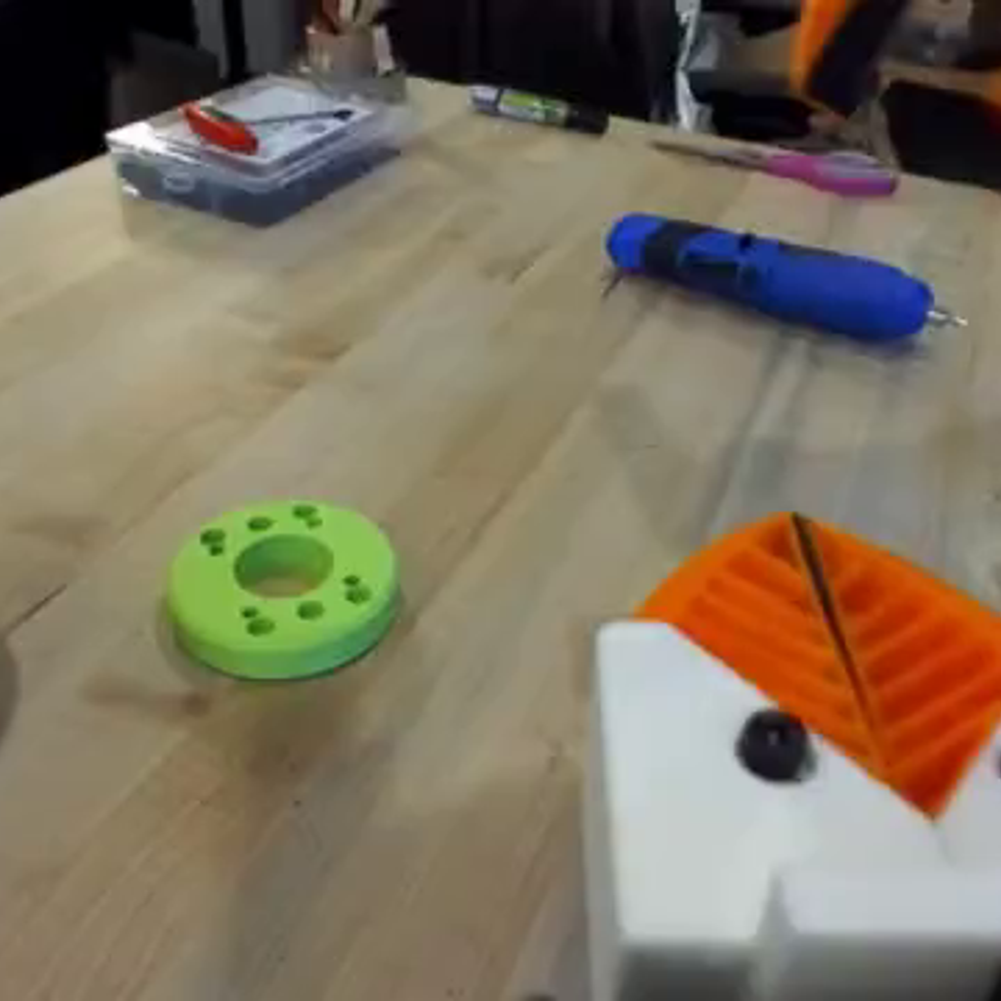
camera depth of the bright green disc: 41 centimetres.
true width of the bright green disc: 9 centimetres.
